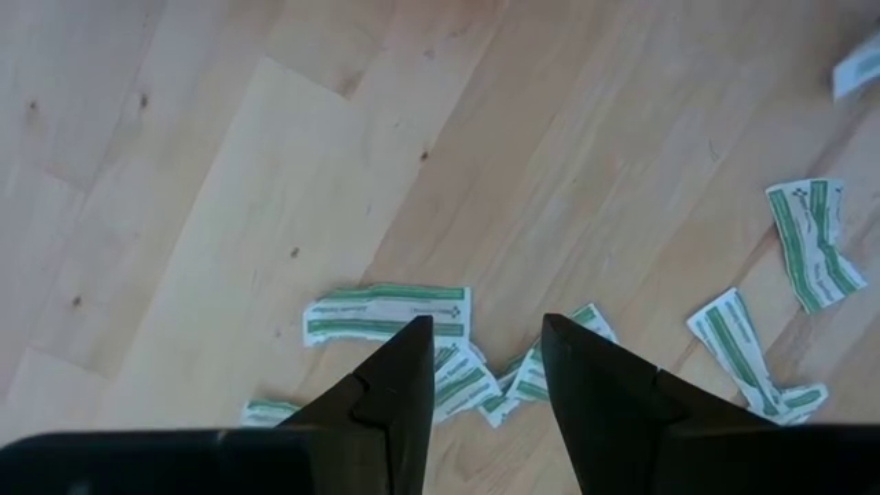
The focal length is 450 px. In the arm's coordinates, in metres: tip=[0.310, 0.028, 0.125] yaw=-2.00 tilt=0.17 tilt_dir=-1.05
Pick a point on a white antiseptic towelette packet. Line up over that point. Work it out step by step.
White antiseptic towelette packet: pixel (827, 279)
Going straight down, the gripper lands at: (439, 236)
Gap right in the picture ≈ 0.221 m
Gap up in the picture ≈ -0.027 m
Picture right, in the arm's axes = (cos(yaw), sin(yaw)) = (cos(-2.00), sin(-2.00)) = (-0.416, -0.909)
Picture up, in the arm's axes = (-sin(yaw), cos(yaw)) = (0.909, -0.416)
Move = gap right * picture right + gap up * picture up = 0.221 * (-0.416, -0.909) + (-0.027) * (0.909, -0.416) = (-0.116, -0.190) m
Goal = tip + move = (0.310, 0.028) + (-0.116, -0.190) = (0.194, -0.162) m
Length of the move = sqrt((-0.116)^2 + (-0.190)^2) = 0.223 m
Lined up before the move (within 0.02 m)? 0.223 >= 0.02, so no
